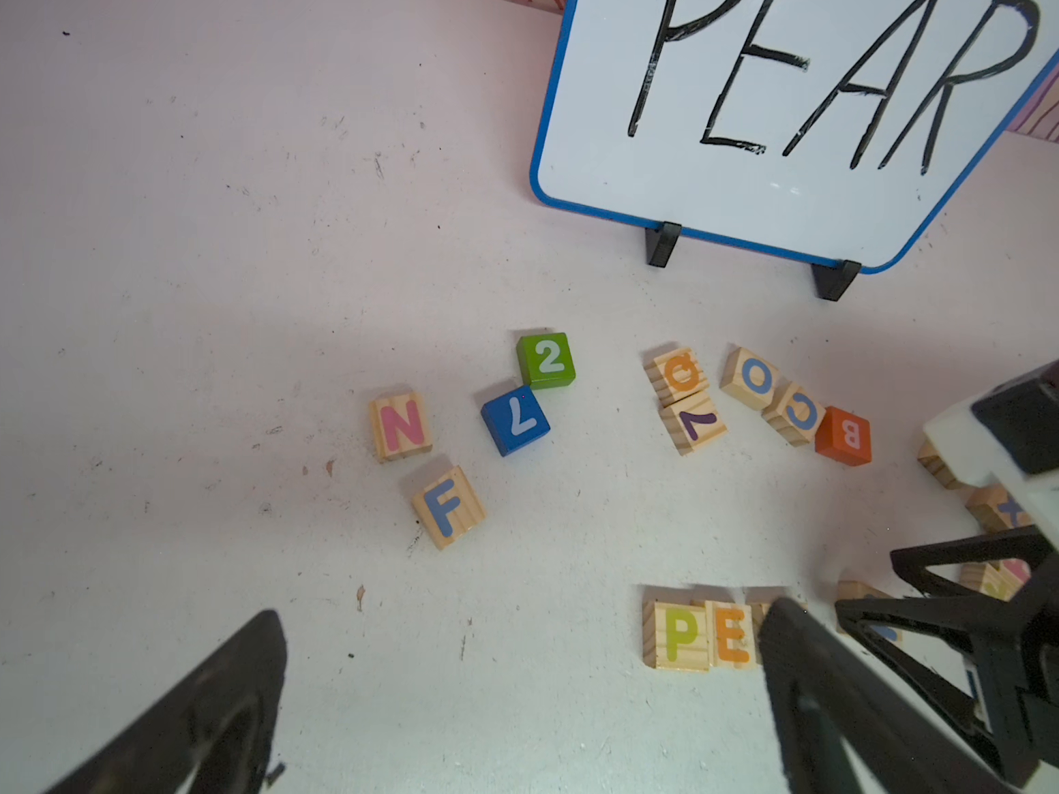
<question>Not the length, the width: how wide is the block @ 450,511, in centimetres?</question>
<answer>3.0 cm.</answer>
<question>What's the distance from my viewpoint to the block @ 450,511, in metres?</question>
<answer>0.235 m.</answer>
